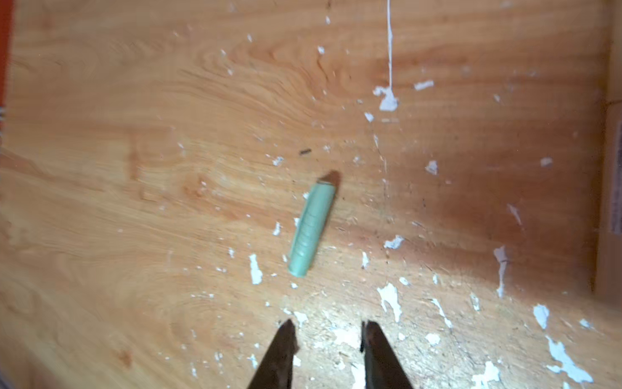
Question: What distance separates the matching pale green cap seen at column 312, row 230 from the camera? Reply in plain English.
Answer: Somewhere near 6.8 in.

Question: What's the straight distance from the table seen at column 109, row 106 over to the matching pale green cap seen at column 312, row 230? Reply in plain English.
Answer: About 10.5 in.

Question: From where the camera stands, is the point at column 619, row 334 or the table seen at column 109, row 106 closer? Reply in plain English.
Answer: That's the point at column 619, row 334.

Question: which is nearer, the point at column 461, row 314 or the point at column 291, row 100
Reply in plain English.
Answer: Closer: the point at column 461, row 314

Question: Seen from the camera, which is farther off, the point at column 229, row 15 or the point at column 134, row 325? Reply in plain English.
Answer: The farther one is the point at column 134, row 325.

